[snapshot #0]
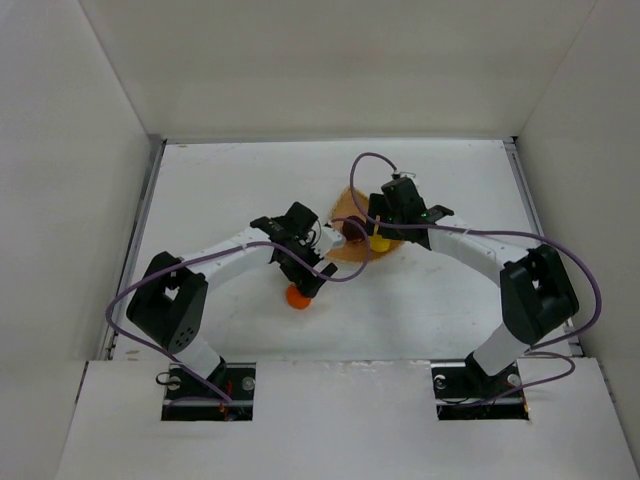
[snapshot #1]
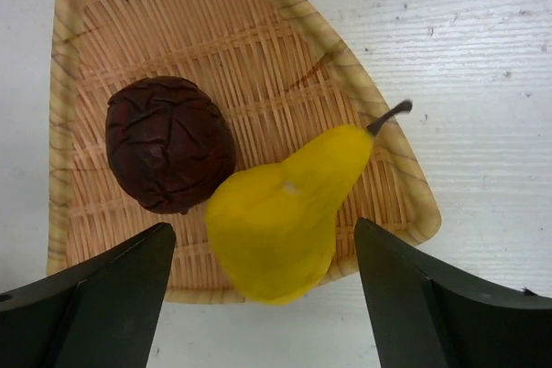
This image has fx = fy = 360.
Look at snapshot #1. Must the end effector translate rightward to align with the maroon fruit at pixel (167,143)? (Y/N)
N.
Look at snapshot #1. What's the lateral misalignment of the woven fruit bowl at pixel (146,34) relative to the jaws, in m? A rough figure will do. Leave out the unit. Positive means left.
+0.07
